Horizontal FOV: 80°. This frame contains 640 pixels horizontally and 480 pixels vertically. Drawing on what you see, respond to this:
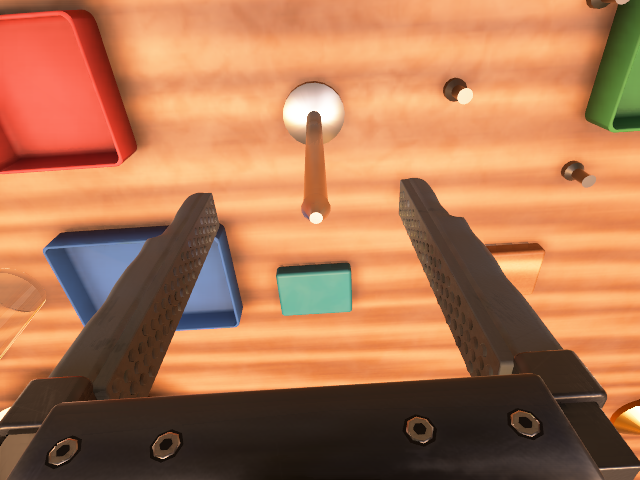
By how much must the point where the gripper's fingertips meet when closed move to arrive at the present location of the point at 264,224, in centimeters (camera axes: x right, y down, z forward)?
(-5.1, 0.1, 21.6)

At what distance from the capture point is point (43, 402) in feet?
0.236

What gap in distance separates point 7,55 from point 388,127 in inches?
12.14

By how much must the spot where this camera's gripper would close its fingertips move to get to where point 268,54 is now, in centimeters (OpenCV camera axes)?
(-3.5, -13.0, 13.2)

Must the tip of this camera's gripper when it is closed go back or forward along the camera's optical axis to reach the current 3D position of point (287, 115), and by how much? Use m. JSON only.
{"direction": "forward", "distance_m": 0.149}

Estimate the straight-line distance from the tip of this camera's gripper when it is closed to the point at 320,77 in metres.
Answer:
0.184

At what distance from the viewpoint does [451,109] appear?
0.325 meters

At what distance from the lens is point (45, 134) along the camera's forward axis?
32.7cm

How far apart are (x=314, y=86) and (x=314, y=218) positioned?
0.176 meters

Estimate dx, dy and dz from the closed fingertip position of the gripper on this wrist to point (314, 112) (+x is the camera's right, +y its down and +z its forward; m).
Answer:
(0.001, -0.086, 0.136)

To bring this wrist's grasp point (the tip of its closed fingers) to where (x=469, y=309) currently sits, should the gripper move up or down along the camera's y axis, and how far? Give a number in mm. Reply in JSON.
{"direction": "down", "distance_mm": 33}

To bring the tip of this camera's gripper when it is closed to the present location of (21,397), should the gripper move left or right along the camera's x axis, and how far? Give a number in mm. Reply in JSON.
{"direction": "left", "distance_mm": 52}

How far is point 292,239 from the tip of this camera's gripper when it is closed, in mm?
228

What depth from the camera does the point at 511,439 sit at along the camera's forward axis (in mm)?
53

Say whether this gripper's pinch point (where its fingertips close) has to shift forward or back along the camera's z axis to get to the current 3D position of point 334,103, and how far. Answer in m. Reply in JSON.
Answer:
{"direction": "forward", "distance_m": 0.143}

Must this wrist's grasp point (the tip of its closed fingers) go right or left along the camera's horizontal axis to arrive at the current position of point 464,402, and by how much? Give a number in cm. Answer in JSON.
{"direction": "right", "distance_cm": 2.8}

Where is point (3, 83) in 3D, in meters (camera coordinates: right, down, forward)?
(-0.255, -0.126, 0.305)

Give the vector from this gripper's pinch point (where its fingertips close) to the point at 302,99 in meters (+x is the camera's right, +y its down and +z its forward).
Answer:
(-0.009, -0.098, 0.140)

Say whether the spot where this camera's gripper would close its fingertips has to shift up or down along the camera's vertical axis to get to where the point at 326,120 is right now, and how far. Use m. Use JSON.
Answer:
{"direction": "up", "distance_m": 0.083}
